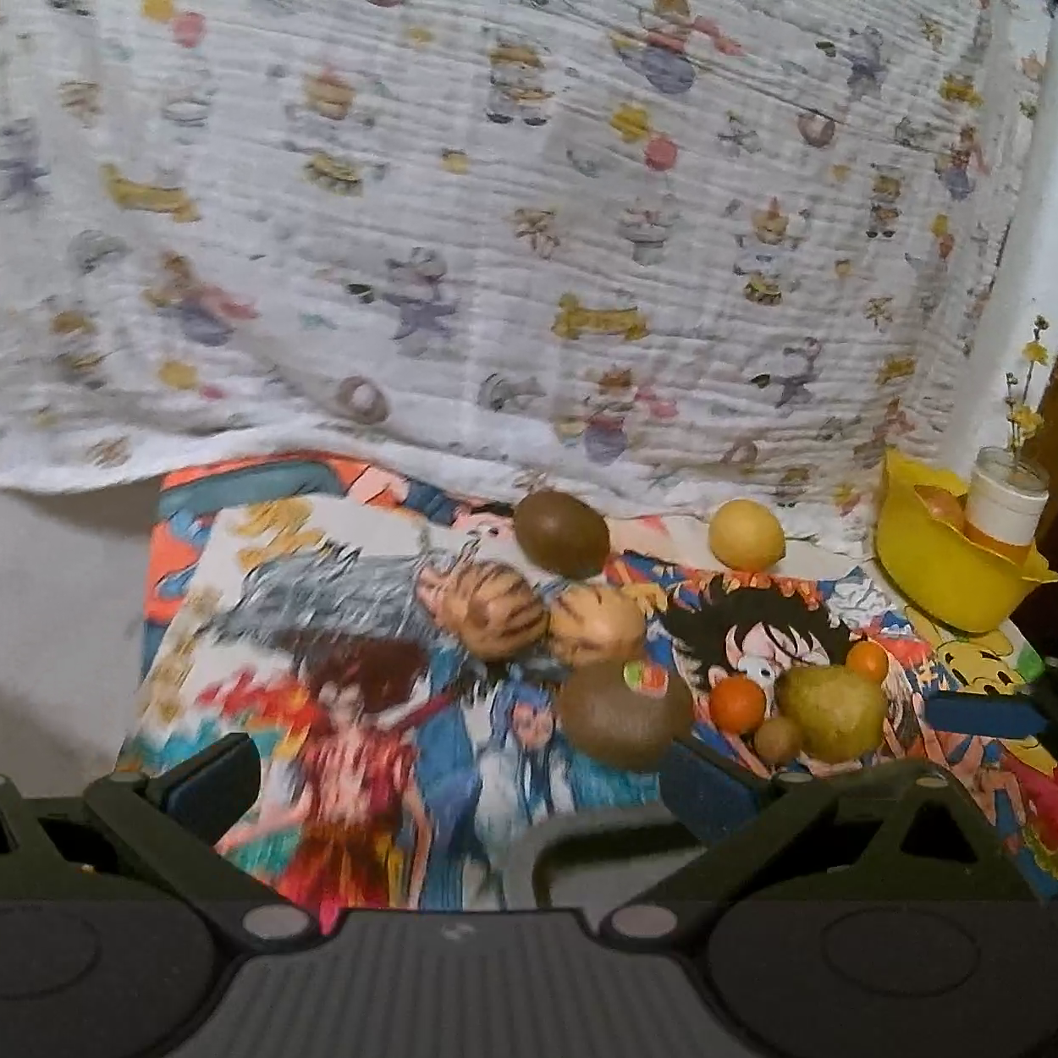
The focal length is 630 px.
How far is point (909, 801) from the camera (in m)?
0.076
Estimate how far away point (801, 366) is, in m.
0.438
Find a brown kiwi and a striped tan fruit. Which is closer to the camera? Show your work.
Brown kiwi: pixel (560, 532), depth ≈ 38.9 cm
Striped tan fruit: pixel (494, 608), depth ≈ 30.8 cm
Comparison: 30.8 < 38.9
Closer: striped tan fruit
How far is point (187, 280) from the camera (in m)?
0.343
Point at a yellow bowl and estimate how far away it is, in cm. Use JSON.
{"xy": [960, 582], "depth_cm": 42.3}
